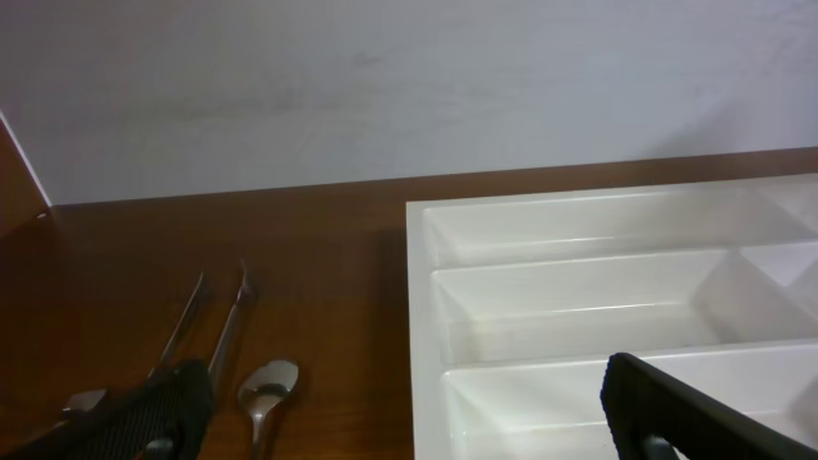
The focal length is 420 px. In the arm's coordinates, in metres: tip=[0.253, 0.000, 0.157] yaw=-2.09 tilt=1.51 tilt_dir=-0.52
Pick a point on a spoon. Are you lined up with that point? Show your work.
Spoon: pixel (269, 385)
Spot straight below the gripper: below the image
Offset right in the image ~ -0.116 m
Offset up in the image ~ 0.142 m
Image right, in the arm's axes = (cos(yaw), sin(yaw)) = (cos(-2.09), sin(-2.09)) = (-0.496, -0.868)
Image up, in the arm's axes = (-sin(yaw), cos(yaw)) = (0.868, -0.496)
Move = offset right * image right + offset up * image up = -0.116 * (-0.496, -0.868) + 0.142 * (0.868, -0.496) = (0.181, 0.030) m
Goal = tip + move = (0.253, 0.000) + (0.181, 0.030) = (0.434, 0.030) m
Distance to move = sqrt(0.181**2 + 0.030**2) = 0.183 m
Lined up (within 0.02 m)? 0.183 >= 0.02, so no
